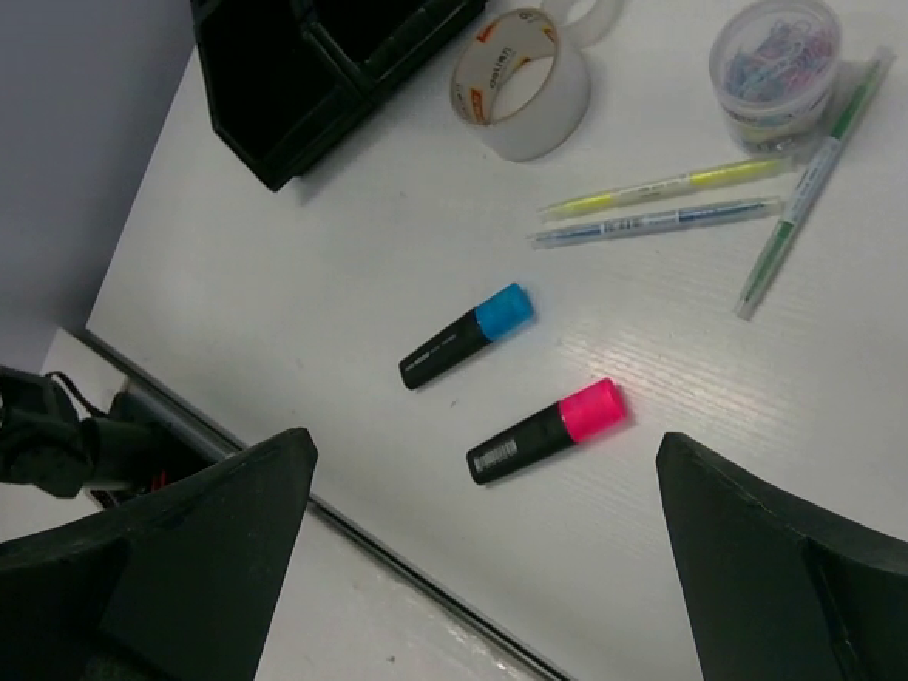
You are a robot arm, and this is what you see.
fingertips to the tape roll at pixel (x=521, y=37): 35.5 centimeters
finger-to-green pen at pixel (x=820, y=169) gap: 25.8 centimeters
the pink-capped highlighter at pixel (x=576, y=417) side relative to gripper (left/right): right
the pink-capped highlighter at pixel (x=576, y=417) forward distance from tips along the gripper's pointing direction: 11.6 centimeters
